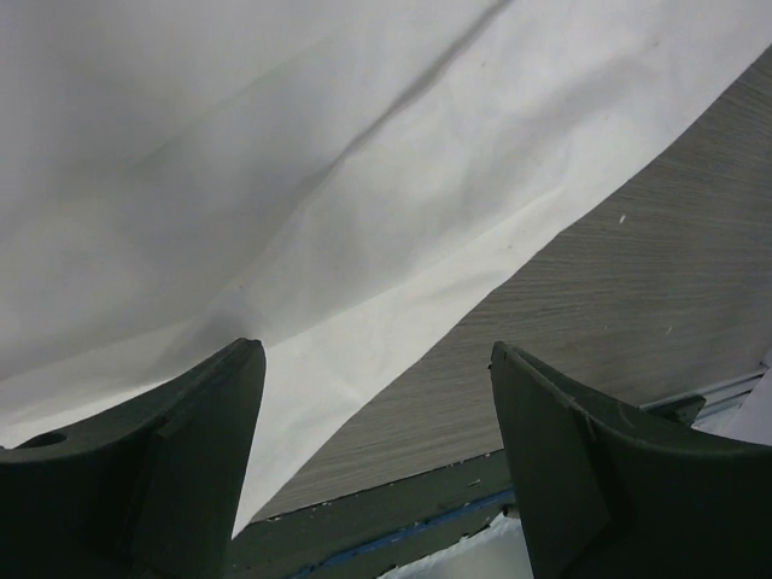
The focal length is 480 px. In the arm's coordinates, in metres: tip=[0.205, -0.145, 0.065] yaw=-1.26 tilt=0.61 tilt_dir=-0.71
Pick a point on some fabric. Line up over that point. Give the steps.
Fabric: pixel (311, 177)
Spot straight below the gripper: (308, 275)
Gap right in the picture: about 0.005 m
Gap up in the picture: about 0.039 m
Picture right, in the arm's axes = (cos(yaw), sin(yaw)) = (cos(-1.26), sin(-1.26)) = (0.306, -0.952)
Picture up, in the arm's axes = (-sin(yaw), cos(yaw)) = (0.952, 0.306)
Move = gap right * picture right + gap up * picture up = 0.005 * (0.306, -0.952) + 0.039 * (0.952, 0.306) = (0.039, 0.007) m
Goal = tip + move = (0.205, -0.145) + (0.039, 0.007) = (0.244, -0.138) m
Distance to move = sqrt(0.039^2 + 0.007^2) = 0.040 m
Lined up already (within 0.02 m)? 0.040 >= 0.02, so no
